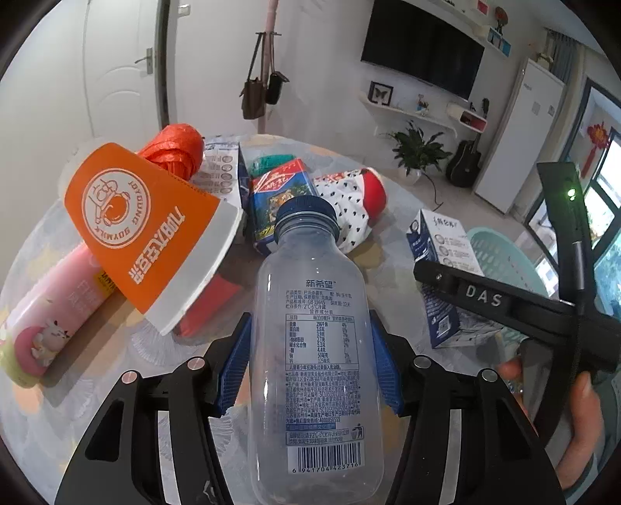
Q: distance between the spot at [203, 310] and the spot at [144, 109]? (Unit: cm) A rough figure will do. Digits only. 173
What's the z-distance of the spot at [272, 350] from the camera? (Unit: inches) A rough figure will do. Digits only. 4
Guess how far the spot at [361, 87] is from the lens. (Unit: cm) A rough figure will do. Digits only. 135
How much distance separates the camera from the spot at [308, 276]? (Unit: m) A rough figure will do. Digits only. 0.11
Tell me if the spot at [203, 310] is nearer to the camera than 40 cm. yep
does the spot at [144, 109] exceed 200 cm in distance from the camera nope
